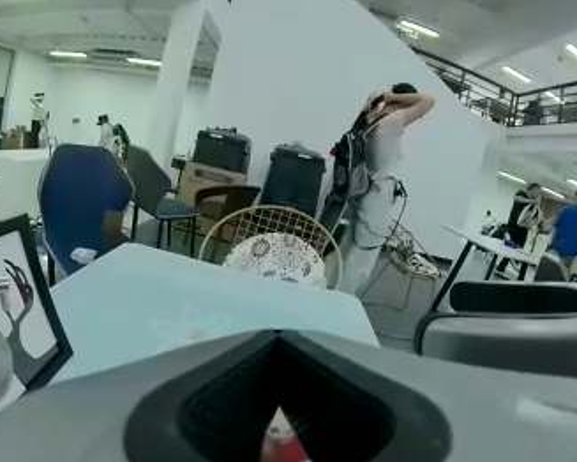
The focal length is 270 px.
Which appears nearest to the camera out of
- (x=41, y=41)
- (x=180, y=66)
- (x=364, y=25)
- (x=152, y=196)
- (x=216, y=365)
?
(x=216, y=365)

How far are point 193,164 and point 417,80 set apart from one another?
112.96 inches

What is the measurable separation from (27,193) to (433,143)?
477.0cm

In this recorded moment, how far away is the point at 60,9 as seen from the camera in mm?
2172

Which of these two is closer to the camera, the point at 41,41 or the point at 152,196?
the point at 152,196

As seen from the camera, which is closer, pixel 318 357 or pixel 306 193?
pixel 318 357

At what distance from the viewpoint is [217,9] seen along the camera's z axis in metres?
2.38

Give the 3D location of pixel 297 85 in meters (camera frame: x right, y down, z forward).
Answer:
(0.119, -1.705, 2.846)

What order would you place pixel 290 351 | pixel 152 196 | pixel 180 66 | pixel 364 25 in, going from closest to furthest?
1. pixel 290 351
2. pixel 152 196
3. pixel 180 66
4. pixel 364 25

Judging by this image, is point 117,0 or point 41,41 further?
point 41,41

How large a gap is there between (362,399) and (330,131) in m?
3.19

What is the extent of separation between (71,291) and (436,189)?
3738 millimetres

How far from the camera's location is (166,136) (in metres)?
2.28

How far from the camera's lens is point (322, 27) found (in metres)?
2.67

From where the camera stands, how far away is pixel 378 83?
2856 millimetres

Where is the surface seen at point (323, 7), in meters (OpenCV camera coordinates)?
(0.475, -2.722, 2.609)

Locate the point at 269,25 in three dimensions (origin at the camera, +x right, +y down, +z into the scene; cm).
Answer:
(-21.0, -248.3, 266.5)

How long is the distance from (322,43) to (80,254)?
324.3 cm

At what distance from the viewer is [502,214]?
4785 mm

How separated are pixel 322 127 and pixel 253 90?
934 mm

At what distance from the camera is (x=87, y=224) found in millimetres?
912

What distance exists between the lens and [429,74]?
2.85 m

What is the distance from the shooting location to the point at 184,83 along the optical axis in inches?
88.65
